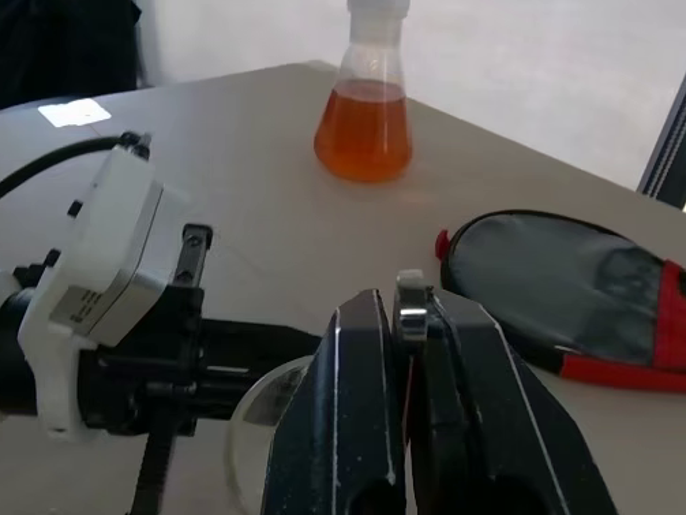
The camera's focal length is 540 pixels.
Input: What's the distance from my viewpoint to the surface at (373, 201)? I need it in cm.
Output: Roughly 50.7 centimetres.
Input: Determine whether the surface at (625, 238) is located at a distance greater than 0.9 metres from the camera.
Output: Nope.
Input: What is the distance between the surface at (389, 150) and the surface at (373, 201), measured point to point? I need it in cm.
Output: I'd say 5.7 centimetres.
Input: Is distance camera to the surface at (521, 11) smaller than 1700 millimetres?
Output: Yep.
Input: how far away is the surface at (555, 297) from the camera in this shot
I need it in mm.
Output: 384 millimetres, roughly.
